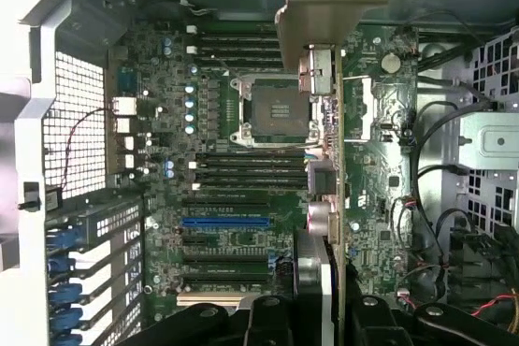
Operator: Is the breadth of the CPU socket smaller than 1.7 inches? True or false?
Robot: False.
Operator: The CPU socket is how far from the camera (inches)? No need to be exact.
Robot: 15 inches.
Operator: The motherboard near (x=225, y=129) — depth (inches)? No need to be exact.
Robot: 15 inches.
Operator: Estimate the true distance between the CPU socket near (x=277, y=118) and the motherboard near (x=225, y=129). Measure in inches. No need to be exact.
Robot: 2 inches.
